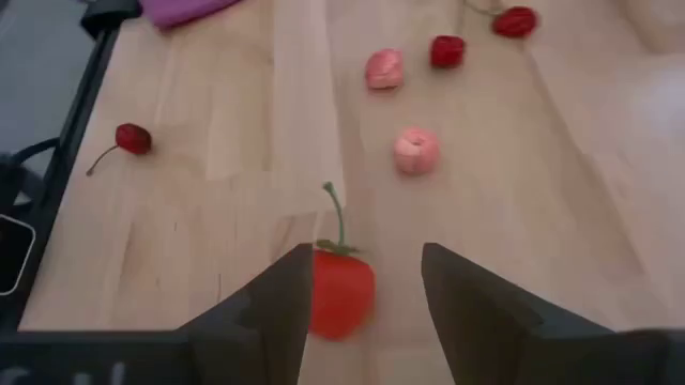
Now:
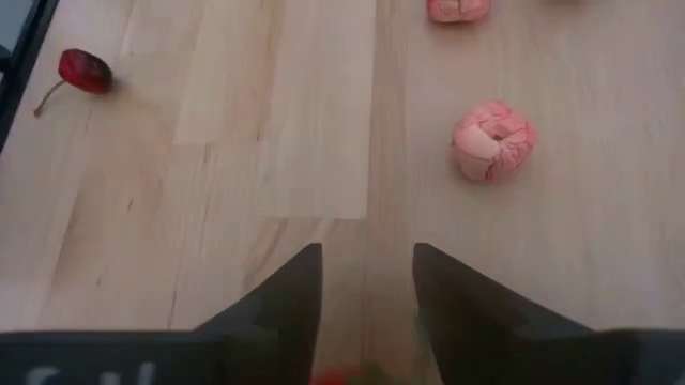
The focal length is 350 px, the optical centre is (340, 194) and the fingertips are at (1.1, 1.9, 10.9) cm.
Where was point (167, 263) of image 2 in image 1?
[210, 261]
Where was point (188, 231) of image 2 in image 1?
[223, 236]
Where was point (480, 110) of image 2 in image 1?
[405, 131]
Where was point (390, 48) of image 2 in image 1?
[346, 106]
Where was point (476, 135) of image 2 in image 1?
[405, 144]
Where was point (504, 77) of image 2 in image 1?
[418, 115]
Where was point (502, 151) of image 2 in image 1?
[421, 151]
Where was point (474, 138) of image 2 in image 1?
[404, 146]
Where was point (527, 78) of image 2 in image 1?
[431, 115]
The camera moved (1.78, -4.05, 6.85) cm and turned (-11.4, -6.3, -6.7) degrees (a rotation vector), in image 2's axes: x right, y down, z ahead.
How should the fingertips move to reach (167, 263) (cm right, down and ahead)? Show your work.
In image 1: (210, 261)
Lens distortion: small
Corrected for the turn = (210, 261) rotated by (11.4, 6.3, 6.7) degrees = (251, 177)
Shift in y = 177 - 263 = -86 px
Pixels from centre = 177 - 194 = -17 px
Depth = (focal length * move down - pixels from centre * move ahead) / shift = (350 * (-4.05) - (-17) * 6.85) / (-86) = (-1417.5 - (-116.45)) / (-86) = -1301.05 / (-86) = 15.1 cm
Right of the camera = (x - centre x) * depth / focal length = (167 - 340) * 15.1 / 350 = -7.5 cm
Down from the camera = (y - centre y) * depth / focal length = (263 - 194) * 15.1 / 350 = 3.0 cm
From the fingertips = (right, down, depth) - fingertips = (-7.5, 3.0, 15.1) - (1.1, 1.9, 10.9) = (-8.6, 1.1, 4.2) cm
Would the fingertips close on that exact spot? no
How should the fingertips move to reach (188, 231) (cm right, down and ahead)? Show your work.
In image 1: (223, 236)
Lens distortion: small
Corrected for the turn = (223, 236) rotated by (11.4, 6.3, 6.7) degrees = (265, 155)
Shift in x = 265 - 188 = 77 px
Pixels from centre = 265 - 340 = -75 px
Depth = (focal length * move right - pixels from centre * move ahead) / shift = (350 * 1.78 - (-75) * 6.85) / 77 = (623 - (-513.75)) / 77 = 1136.75 / 77 = 14.8 cm
Right of the camera = (x - centre x) * depth / focal length = (188 - 340) * 14.8 / 350 = -6.4 cm
Down from the camera = (y - centre y) * depth / focal length = (231 - 194) * 14.8 / 350 = 1.6 cm
From the fingertips = (right, down, depth) - fingertips = (-6.4, 1.6, 14.8) - (1.1, 1.9, 10.9) = (-7.5, -0.3, 3.9) cm
Would the fingertips close on that exact spot? no
